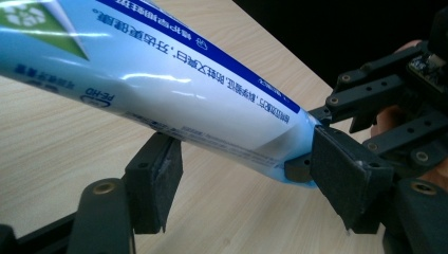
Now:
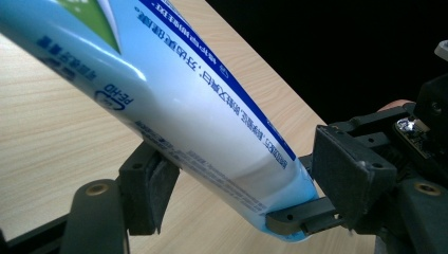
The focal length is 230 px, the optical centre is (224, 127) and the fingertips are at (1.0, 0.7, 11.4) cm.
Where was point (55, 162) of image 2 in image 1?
[62, 145]
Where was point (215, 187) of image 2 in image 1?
[223, 153]
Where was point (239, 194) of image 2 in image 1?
[246, 154]
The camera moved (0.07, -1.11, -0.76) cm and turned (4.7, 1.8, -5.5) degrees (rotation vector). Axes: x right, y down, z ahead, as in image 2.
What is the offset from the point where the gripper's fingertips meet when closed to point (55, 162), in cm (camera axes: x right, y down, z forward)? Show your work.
Same point in image 1: (62, 145)
Lens distortion: small
Without the rotation = (62, 145) rotated by (-4.7, -1.8, 5.5) degrees = (48, 148)
Disparity in y = 148 - 162 = -14 px
Pixels from centre = 148 - 127 = 21 px
Depth = (focal length · move down - pixels from centre · move ahead) / disparity = (230 · (-1.11) - 21 · (-0.76)) / (-14) = (-255.3 - (-15.96)) / (-14) = -239.34 / (-14) = 17.1 cm
Right of the camera = (x - centre x) · depth / focal length = (55 - 224) · 17.1 / 230 = -12.6 cm
Down from the camera = (y - centre y) · depth / focal length = (162 - 127) · 17.1 / 230 = 2.6 cm
Offset = (right, down, depth) - fingertips = (-12.6, 2.6, 17.1) - (1.0, 0.7, 11.4) = (-13.6, 1.9, 5.7) cm
Is that point where the fingertips would close? no
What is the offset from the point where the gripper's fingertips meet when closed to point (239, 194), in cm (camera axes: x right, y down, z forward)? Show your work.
Same point in image 1: (246, 154)
Lens distortion: small
Without the rotation = (246, 154) rotated by (-4.7, -1.8, 5.5) degrees = (235, 175)
Disparity in y = 175 - 194 = -19 px
Pixels from centre = 175 - 127 = 48 px
Depth = (focal length · move down - pixels from centre · move ahead) / disparity = (230 · (-1.11) - 48 · (-0.76)) / (-19) = (-255.3 - (-36.48)) / (-19) = -218.82 / (-19) = 11.5 cm
Right of the camera = (x - centre x) · depth / focal length = (239 - 224) · 11.5 / 230 = 0.8 cm
Down from the camera = (y - centre y) · depth / focal length = (194 - 127) · 11.5 / 230 = 3.4 cm
Offset = (right, down, depth) - fingertips = (0.8, 3.4, 11.5) - (1.0, 0.7, 11.4) = (-0.2, 2.7, 0.1) cm
Is that point where the fingertips would close? no
